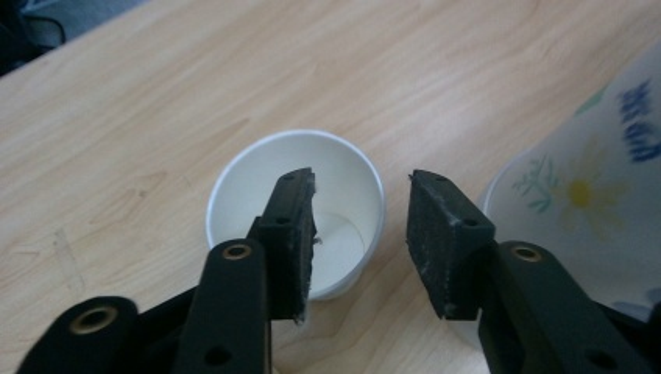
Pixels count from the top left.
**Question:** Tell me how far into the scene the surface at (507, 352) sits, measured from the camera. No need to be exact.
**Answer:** Around 6 centimetres.

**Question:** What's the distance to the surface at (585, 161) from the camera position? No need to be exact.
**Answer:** Around 7 centimetres.

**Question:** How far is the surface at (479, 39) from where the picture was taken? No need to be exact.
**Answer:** Around 26 centimetres.

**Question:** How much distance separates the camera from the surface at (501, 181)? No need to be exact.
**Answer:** Around 10 centimetres.

